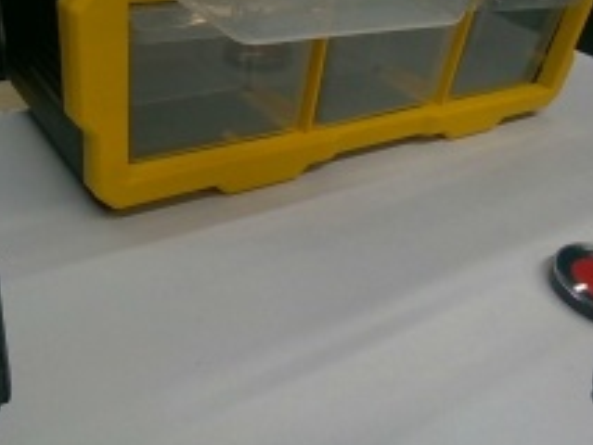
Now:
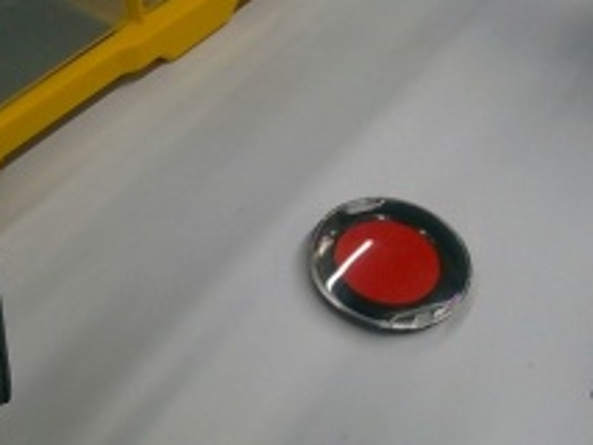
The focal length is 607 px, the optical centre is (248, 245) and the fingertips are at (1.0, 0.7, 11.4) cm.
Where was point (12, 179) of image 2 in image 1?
[334, 170]
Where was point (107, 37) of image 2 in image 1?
[416, 106]
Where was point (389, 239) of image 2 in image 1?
out of view
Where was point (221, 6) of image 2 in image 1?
[492, 116]
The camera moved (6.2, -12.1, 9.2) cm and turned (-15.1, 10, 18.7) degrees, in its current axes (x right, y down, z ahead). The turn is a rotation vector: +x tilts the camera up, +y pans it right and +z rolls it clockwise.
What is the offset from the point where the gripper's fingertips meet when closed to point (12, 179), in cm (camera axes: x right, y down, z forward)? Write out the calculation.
Same point in image 1: (334, 170)
Lens distortion: small
Corrected for the turn = (334, 170) rotated by (15.1, -10, -18.7) degrees = (173, -7)
Parallax in y = -7 − 179 = -186 px
Pixels from centre = -7 − 245 = -252 px
Depth = (focal length × move down − pixels from centre × move ahead) ÷ parallax = (607 × (-12.1) − (-252) × 9.2) ÷ (-186) = (-7344.7 − (-2318.4)) ÷ (-186) = -5026.3 ÷ (-186) = 27.0 cm
Right of the camera = (x − centre x) × depth ÷ focal length = (12 − 248) × 27.0 ÷ 607 = -10.5 cm
Down from the camera = (y − centre y) × depth ÷ focal length = (179 − 245) × 27.0 ÷ 607 = -2.9 cm
Offset = (right, down, depth) − fingertips = (-10.5, -2.9, 27.0) − (1.0, 0.7, 11.4) = (-11.5, -3.6, 15.6) cm
Between the fingers? no
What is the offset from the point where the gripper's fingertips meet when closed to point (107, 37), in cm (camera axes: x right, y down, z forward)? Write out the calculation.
Same point in image 1: (416, 106)
Lens distortion: small
Corrected for the turn = (416, 106) rotated by (15.1, -10, -18.7) degrees = (235, -104)
Parallax in y = -104 − 37 = -141 px
Pixels from centre = -104 − 245 = -349 px
Depth = (focal length × move down − pixels from centre × move ahead) ÷ parallax = (607 × (-12.1) − (-349) × 9.2) ÷ (-141) = (-7344.7 − (-3210.8)) ÷ (-141) = -4133.9 ÷ (-141) = 29.3 cm
Right of the camera = (x − centre x) × depth ÷ focal length = (107 − 248) × 29.3 ÷ 607 = -6.8 cm
Down from the camera = (y − centre y) × depth ÷ focal length = (37 − 245) × 29.3 ÷ 607 = -10.0 cm
Offset = (right, down, depth) − fingertips = (-6.8, -10.0, 29.3) − (1.0, 0.7, 11.4) = (-7.8, -10.7, 17.9) cm
Between the fingers? no
